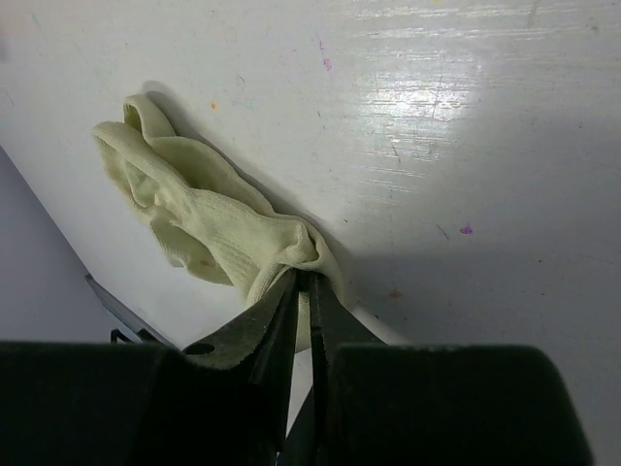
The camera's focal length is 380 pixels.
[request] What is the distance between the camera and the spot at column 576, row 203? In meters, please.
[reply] 0.075
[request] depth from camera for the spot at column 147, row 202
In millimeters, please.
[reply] 182
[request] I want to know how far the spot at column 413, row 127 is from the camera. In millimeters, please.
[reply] 90
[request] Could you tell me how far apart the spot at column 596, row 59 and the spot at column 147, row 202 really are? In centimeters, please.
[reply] 17.6
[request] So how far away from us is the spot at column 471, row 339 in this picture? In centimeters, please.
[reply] 11.7
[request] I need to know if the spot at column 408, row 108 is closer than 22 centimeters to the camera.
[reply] yes
